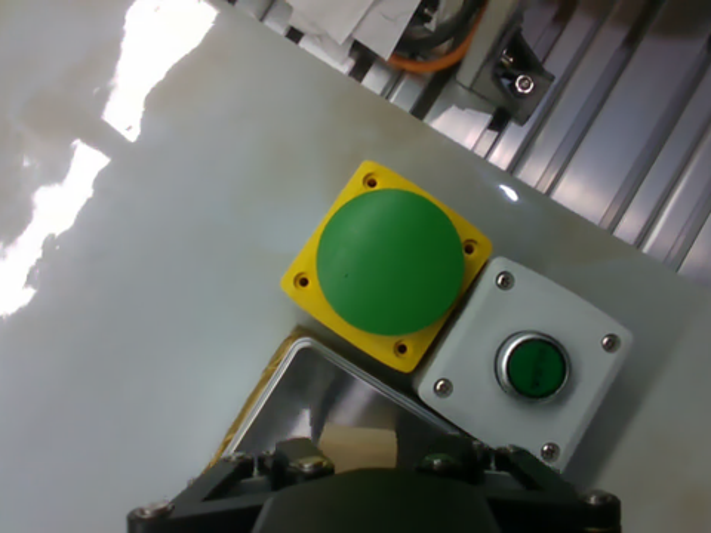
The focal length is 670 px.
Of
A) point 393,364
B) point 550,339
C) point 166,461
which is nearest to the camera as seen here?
point 550,339

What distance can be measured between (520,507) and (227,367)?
24.2cm

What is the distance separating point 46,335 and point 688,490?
336 mm

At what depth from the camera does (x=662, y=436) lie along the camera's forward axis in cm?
34.2

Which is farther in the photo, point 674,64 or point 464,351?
point 674,64

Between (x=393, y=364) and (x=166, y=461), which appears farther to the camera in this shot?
(x=166, y=461)

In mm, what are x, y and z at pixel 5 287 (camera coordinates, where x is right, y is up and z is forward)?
(-175, -11, 345)

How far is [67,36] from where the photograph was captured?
353 millimetres

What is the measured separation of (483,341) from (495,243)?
3.47 inches

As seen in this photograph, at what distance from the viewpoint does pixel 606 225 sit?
35.2 cm

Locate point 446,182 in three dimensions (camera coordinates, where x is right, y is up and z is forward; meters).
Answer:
(0.048, 0.044, 0.350)

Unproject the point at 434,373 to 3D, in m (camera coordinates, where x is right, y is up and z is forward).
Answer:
(0.033, -0.044, 0.273)

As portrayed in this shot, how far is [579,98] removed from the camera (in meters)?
0.36

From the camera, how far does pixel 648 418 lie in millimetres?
343

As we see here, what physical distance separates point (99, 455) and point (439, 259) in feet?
0.66

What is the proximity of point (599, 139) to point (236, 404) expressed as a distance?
0.24 metres

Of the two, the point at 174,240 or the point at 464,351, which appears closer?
the point at 464,351

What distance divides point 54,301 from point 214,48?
153 mm

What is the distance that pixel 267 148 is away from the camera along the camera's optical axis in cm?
35.0

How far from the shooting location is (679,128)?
0.36 meters

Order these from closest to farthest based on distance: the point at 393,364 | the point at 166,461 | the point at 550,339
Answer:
the point at 550,339 → the point at 393,364 → the point at 166,461

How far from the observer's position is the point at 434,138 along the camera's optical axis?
35.1 centimetres

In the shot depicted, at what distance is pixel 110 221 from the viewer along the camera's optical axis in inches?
13.69
